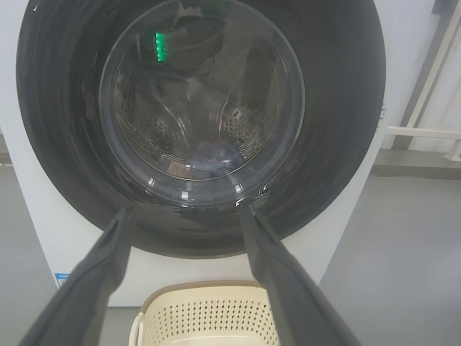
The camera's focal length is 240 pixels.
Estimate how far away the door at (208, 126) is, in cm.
33.5
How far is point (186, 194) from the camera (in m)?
0.448
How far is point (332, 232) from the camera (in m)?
0.484
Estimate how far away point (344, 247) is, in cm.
83.0
